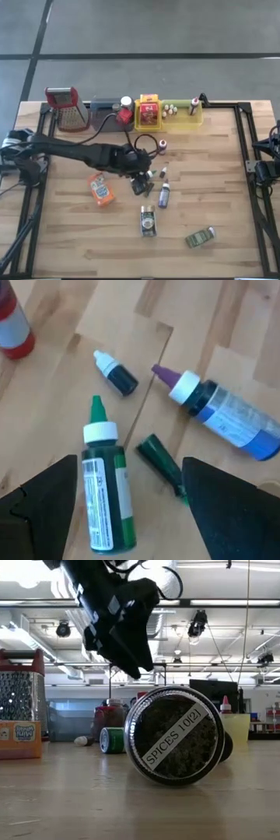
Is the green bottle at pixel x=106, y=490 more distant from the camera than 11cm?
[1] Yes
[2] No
1

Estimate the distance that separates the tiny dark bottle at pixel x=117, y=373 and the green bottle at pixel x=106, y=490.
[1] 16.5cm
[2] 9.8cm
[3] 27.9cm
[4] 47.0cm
2

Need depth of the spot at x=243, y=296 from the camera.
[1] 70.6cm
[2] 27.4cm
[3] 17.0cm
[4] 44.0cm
2

